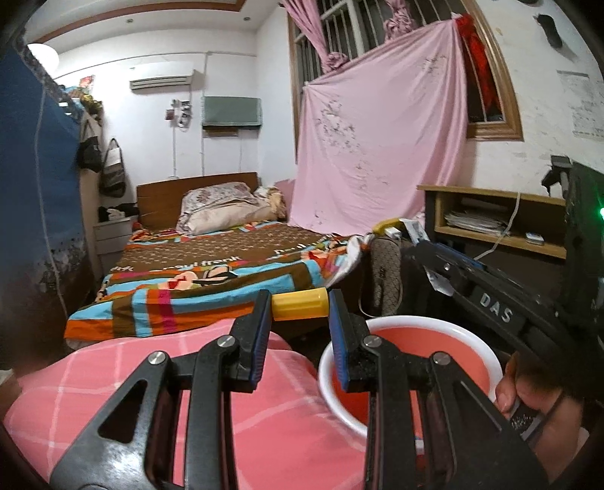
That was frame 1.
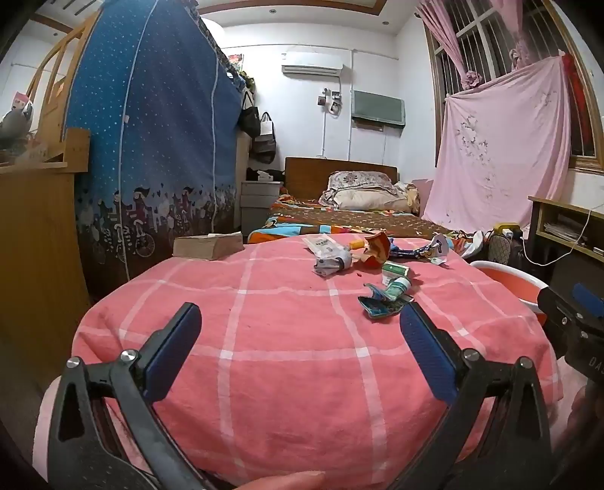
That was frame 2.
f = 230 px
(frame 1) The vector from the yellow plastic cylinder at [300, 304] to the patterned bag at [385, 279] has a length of 2.8 feet.
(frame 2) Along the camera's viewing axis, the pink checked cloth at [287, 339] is 0.6 feet out.
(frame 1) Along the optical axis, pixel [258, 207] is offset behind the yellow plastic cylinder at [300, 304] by 6.8 feet.
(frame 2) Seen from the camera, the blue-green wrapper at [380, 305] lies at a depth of 0.7 feet.
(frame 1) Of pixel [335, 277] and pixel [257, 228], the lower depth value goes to pixel [335, 277].
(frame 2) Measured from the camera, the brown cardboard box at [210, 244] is 1.2 feet away.
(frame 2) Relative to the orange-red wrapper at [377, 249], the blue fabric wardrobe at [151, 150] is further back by 1.3 feet.
